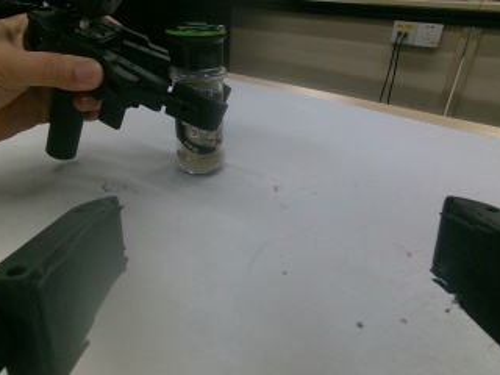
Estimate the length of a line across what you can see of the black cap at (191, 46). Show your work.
Physical span ≈ 3.6 cm
Edge pixels: (169, 46), (222, 46)
Apparent span = 222 − 169 = 53 px
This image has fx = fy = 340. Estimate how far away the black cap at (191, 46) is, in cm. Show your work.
Distance from the camera = focal length × physical span ÷ apparent span = 340 × 3.6 ÷ 53 = 23.1 cm
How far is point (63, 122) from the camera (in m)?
0.26
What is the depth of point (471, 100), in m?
1.27
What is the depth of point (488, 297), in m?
0.08
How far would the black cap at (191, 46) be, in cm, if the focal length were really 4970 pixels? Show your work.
Distance from the camera = focal length × physical span ÷ apparent span = 4970 × 3.6 ÷ 53 = 337.6 cm
